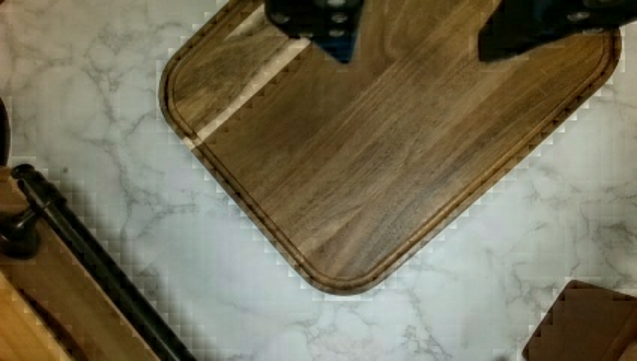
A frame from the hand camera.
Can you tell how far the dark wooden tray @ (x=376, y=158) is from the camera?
About 45 centimetres.
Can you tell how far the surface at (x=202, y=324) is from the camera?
About 47 centimetres.
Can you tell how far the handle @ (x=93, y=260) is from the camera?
About 38 centimetres.
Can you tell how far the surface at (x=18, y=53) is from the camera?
About 50 centimetres.
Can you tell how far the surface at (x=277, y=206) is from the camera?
About 45 centimetres.
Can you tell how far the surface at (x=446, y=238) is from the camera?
About 45 centimetres.
